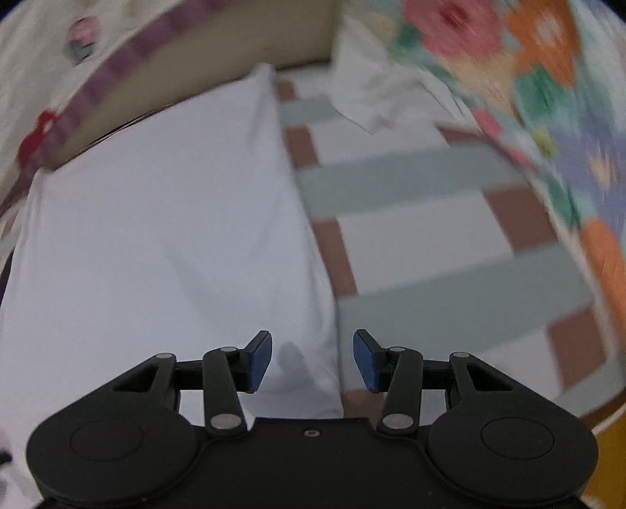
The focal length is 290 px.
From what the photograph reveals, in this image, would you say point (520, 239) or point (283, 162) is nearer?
point (520, 239)

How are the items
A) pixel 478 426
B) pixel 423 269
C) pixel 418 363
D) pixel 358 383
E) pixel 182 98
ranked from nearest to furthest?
pixel 478 426
pixel 418 363
pixel 358 383
pixel 423 269
pixel 182 98

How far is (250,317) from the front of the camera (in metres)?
0.21

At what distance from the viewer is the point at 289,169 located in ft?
0.86

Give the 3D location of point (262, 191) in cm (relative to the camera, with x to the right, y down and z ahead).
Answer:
(-4.5, -7.6, 26.5)

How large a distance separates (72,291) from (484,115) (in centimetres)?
51.2

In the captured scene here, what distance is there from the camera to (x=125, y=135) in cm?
38.4

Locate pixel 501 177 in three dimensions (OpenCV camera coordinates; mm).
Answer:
(192, -96, 239)

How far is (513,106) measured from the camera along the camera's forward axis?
26.0cm

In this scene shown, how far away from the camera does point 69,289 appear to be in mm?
253

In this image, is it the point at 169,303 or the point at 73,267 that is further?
the point at 73,267

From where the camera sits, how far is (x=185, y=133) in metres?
0.34

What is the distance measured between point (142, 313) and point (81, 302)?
99 mm

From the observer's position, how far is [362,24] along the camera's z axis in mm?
291

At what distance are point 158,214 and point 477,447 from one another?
317 mm

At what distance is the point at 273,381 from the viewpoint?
0.19 m

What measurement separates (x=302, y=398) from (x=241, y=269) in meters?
0.11

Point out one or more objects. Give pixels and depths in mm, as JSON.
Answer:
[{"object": "checked bedsheet", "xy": [423, 219], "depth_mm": 231}]
